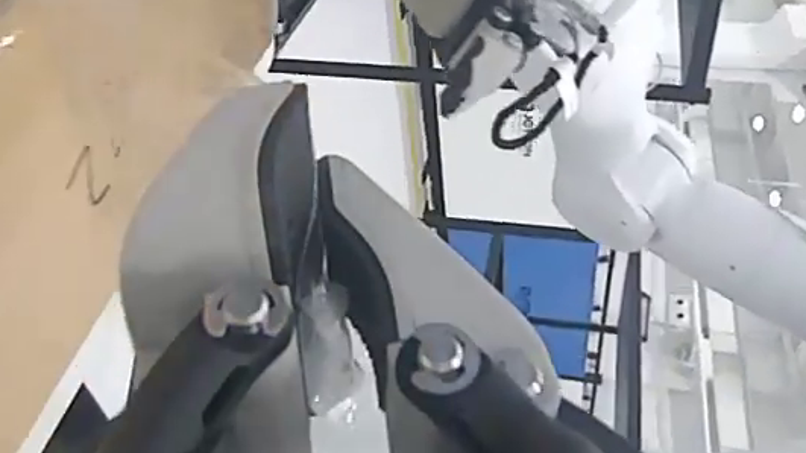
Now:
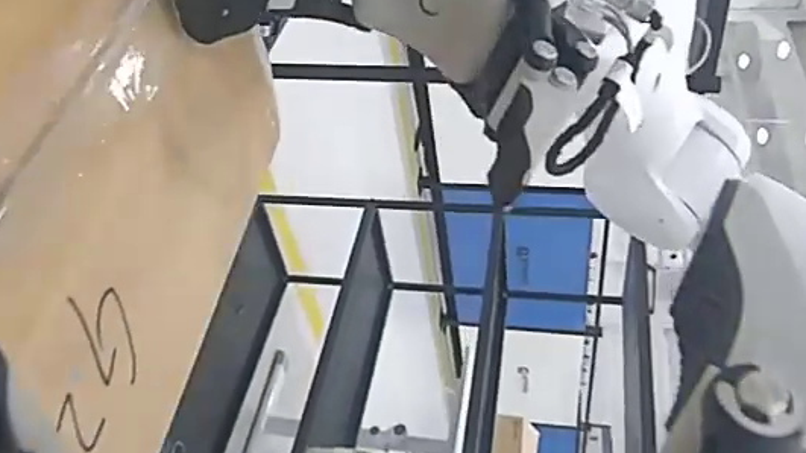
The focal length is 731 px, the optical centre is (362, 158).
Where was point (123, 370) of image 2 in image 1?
[112, 140]
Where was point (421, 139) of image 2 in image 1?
[429, 172]
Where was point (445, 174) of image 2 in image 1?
[450, 210]
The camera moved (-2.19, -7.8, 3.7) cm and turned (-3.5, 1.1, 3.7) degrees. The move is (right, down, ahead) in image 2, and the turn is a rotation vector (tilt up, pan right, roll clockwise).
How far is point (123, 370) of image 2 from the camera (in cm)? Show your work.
Same point in image 1: (112, 140)
Lens distortion: small
Corrected for the turn = (112, 140) rotated by (3.5, -1.1, -3.7) degrees = (93, 112)
Disparity in y = 112 - 370 = -258 px
Pixels from centre = 112 - 158 = -46 px
Depth = (focal length × move down - pixels from centre × move ahead) / disparity = (731 × (-7.8) - (-46) × 3.7) / (-258) = (-5701.8 - (-170.2)) / (-258) = -5531.6 / (-258) = 21.4 cm
